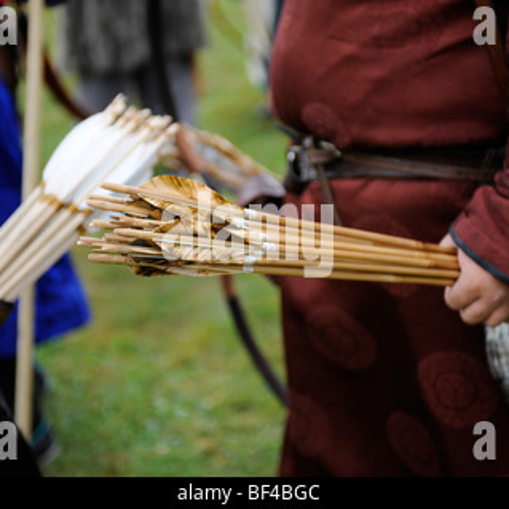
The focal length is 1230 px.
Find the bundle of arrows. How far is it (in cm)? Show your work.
Position in the image: (248, 240)
Opposite edges: (94, 220), (455, 268)
Apparent span = √((455 - 94)² + (268 - 220)²) = 364 px
Real span ≈ 45.0 cm
Distance from the camera = focal length × real span / apparent span = 1230 × 45.0 / 364 = 152.1 cm
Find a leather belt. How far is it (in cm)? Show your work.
Position in the image: (388, 165)
Opposite edges: (289, 165), (501, 163)
Apparent span = √((501 - 289)² + (165 - 163)²) = 212 px
Real span ≈ 30.3 cm
Distance from the camera = focal length × real span / apparent span = 1230 × 30.3 / 212 = 175.8 cm
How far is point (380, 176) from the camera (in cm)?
175.8
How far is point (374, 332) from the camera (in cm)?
182.8
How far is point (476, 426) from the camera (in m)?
1.761
